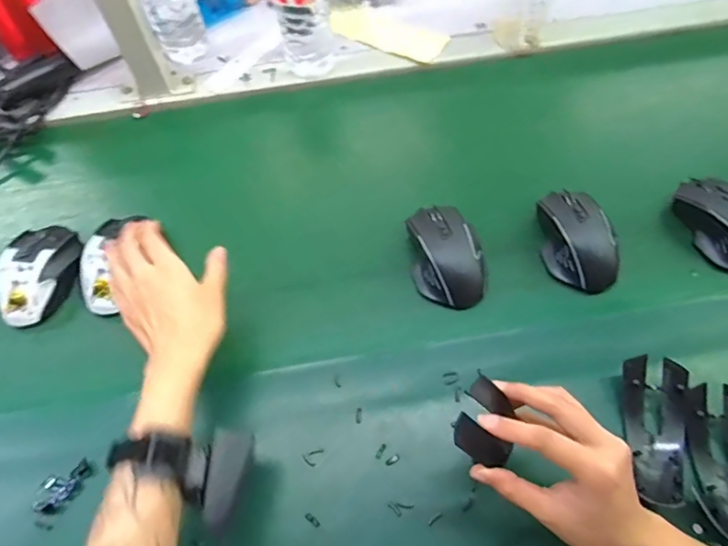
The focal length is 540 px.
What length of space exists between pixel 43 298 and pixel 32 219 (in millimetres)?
145

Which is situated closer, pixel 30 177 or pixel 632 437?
pixel 632 437

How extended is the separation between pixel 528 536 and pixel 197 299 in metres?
0.326

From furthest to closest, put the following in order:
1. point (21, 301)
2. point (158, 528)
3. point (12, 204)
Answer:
point (12, 204) → point (21, 301) → point (158, 528)

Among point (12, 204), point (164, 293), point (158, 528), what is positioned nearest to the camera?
point (158, 528)

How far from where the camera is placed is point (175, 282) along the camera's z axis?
45.1 cm

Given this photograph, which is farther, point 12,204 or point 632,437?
point 12,204

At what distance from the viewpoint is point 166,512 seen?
0.361 metres

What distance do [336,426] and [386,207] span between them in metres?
0.423

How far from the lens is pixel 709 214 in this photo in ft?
1.803

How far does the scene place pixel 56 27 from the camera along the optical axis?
2.244ft

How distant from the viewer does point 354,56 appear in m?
0.739

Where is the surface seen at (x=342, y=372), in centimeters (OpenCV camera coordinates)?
(-2.0, 9.4, 50.6)

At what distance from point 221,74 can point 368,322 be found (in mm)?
436

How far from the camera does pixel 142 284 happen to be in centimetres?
45.4

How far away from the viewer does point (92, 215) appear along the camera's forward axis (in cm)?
67.4

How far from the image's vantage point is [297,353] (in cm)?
90.2

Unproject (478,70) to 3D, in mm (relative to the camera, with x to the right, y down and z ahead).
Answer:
(165, -292, 775)

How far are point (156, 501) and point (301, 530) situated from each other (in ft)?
0.419

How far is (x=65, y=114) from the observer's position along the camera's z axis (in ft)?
2.379

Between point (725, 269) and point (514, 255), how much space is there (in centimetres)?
20.8

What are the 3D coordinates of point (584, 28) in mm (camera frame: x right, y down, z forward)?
(341, -379, 830)

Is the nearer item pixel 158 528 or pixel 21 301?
pixel 158 528
